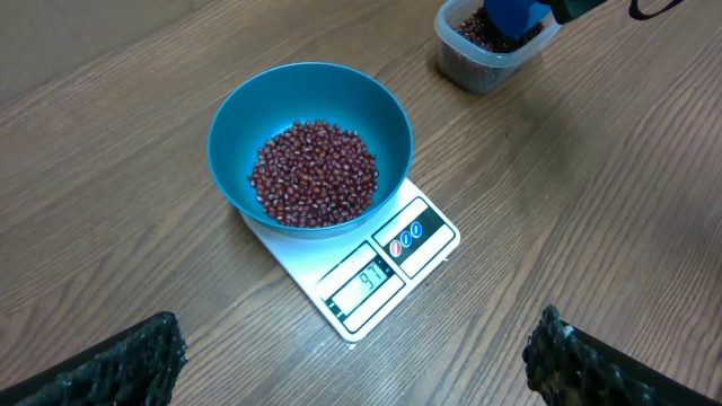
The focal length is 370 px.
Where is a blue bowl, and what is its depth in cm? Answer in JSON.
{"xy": [307, 90], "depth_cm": 35.6}
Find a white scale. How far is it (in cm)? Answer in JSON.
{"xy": [357, 270], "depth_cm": 33.8}
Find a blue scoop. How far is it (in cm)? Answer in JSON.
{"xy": [517, 21], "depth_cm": 43.1}
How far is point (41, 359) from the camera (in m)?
0.307
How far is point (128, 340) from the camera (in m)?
0.076
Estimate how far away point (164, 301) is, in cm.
33.4
